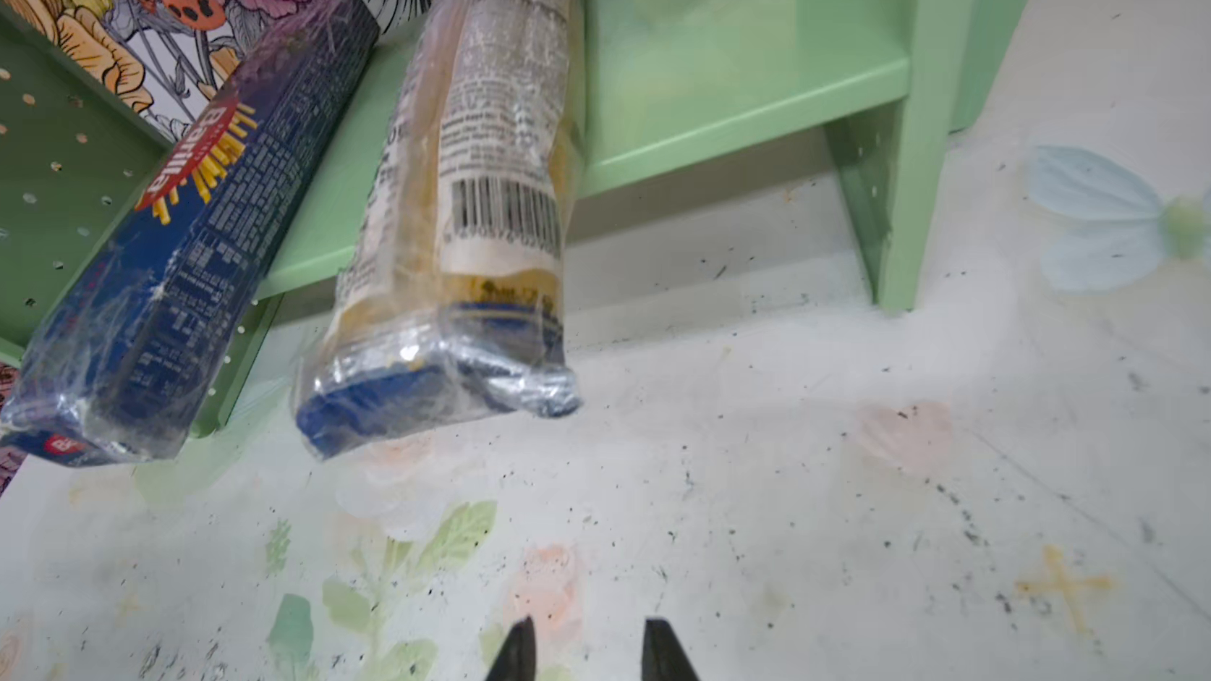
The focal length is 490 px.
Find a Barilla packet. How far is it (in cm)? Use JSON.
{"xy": [126, 349], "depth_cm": 17.6}
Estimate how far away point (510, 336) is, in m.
0.11
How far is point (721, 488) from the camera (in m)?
0.22
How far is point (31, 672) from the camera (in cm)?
34.4
